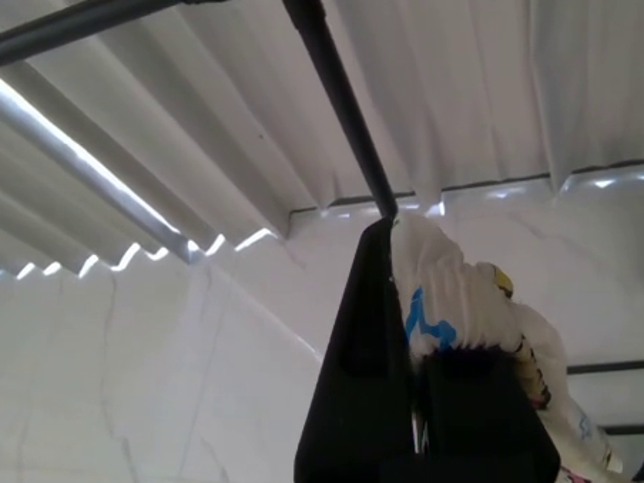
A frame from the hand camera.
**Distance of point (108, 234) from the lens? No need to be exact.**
About 180 centimeters.

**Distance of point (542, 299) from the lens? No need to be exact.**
About 119 centimeters.

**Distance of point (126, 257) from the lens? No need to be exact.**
About 191 centimeters.

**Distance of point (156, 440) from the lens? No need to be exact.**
About 143 centimeters.

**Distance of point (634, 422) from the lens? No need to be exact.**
About 97 centimeters.

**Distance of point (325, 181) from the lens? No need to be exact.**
About 159 centimeters.

